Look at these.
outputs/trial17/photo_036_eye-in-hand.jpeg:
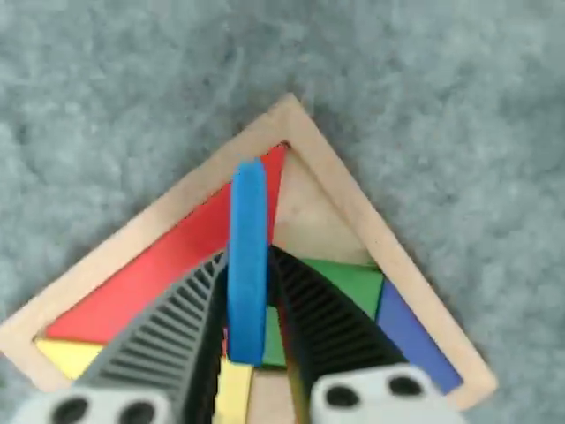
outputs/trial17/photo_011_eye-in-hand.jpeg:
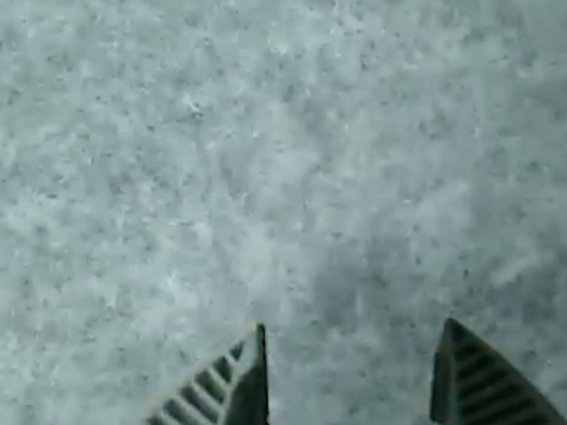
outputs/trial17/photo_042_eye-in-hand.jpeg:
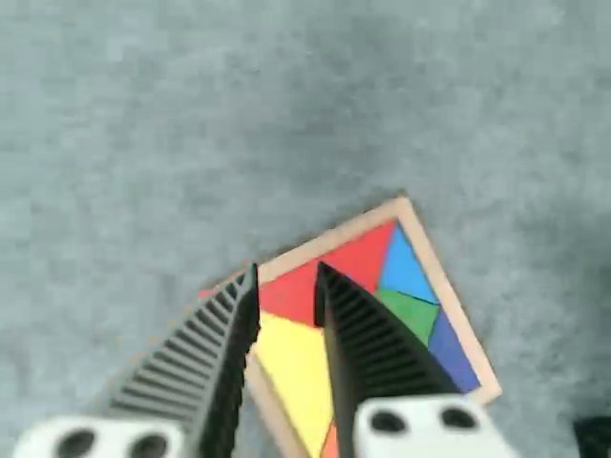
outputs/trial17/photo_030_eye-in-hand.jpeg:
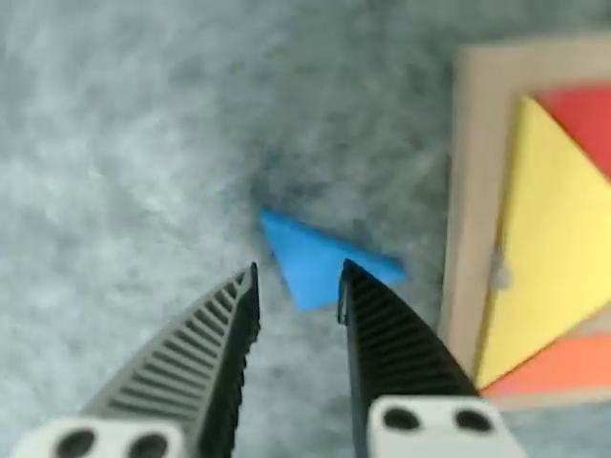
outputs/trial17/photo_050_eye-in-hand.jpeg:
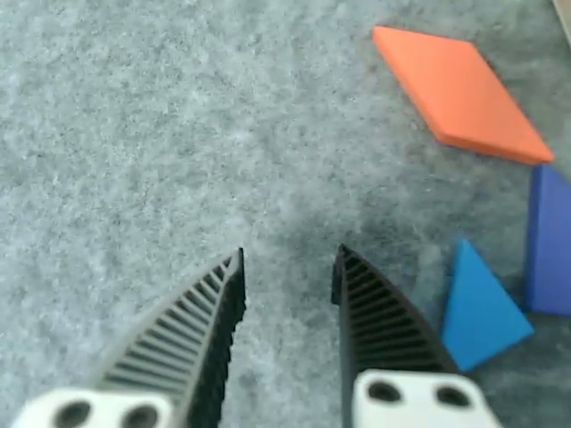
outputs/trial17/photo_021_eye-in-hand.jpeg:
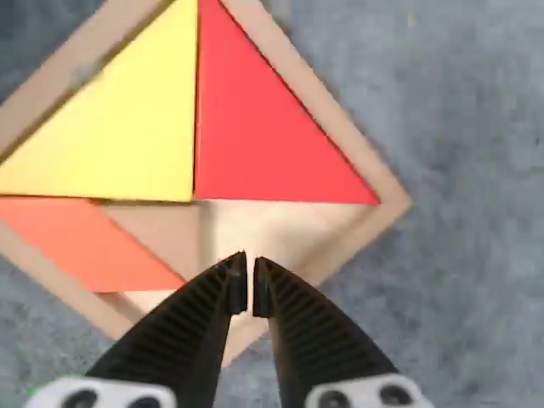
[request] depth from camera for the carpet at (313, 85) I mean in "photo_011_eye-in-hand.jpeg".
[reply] 6.7 inches
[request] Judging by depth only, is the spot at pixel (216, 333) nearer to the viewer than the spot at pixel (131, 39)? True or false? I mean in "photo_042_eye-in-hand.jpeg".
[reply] True
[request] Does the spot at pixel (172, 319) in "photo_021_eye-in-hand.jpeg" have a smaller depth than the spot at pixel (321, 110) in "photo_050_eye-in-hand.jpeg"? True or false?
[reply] True
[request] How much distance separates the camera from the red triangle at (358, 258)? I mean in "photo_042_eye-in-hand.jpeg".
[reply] 9.0 inches
